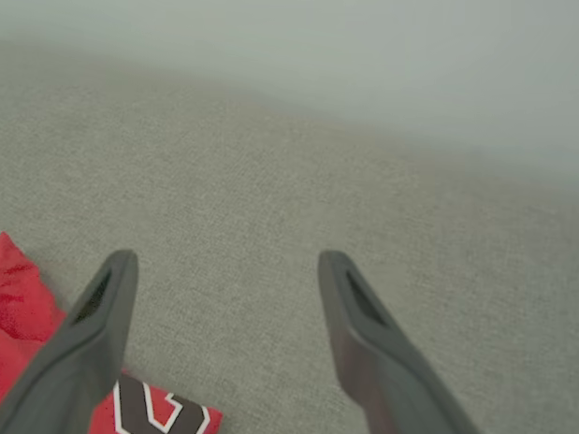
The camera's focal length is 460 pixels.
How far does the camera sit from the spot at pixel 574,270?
~34.2 centimetres.
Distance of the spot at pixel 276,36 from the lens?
~55.5 centimetres.
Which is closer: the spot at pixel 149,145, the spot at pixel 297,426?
The spot at pixel 297,426.
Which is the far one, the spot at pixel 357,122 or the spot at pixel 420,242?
The spot at pixel 357,122.
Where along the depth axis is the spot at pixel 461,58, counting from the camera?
~50.0 centimetres.
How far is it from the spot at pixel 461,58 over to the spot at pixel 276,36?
~20.5 centimetres.
